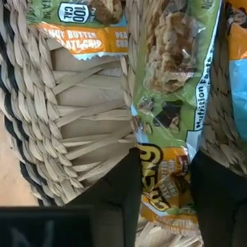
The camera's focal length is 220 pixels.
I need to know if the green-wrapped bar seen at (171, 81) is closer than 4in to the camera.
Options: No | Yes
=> Yes
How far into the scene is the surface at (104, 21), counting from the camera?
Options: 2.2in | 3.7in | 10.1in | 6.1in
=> 3.7in
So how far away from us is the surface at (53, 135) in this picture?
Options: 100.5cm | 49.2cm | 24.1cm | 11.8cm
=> 11.8cm
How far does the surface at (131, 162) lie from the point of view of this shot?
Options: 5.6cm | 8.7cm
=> 8.7cm
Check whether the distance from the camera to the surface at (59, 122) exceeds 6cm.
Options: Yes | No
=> Yes
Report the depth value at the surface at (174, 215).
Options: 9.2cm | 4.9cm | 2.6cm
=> 9.2cm
